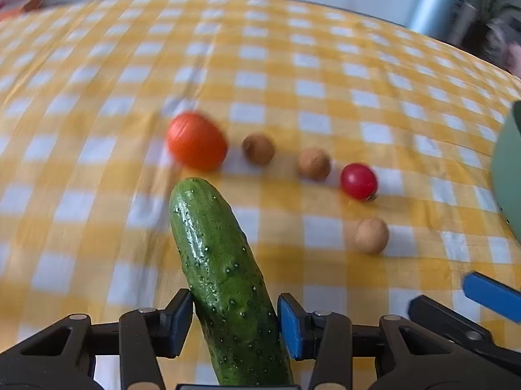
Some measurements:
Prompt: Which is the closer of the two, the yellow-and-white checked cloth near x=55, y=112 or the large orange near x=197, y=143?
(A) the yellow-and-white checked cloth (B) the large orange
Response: (B)

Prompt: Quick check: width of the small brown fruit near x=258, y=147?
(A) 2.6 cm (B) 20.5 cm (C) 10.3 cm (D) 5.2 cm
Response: (A)

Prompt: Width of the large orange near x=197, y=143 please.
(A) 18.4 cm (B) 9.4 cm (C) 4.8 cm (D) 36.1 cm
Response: (C)

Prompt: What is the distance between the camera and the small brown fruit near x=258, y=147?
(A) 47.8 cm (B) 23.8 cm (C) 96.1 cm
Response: (B)

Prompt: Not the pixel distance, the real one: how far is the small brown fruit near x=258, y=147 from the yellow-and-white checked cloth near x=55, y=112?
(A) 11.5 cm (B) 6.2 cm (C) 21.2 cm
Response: (C)

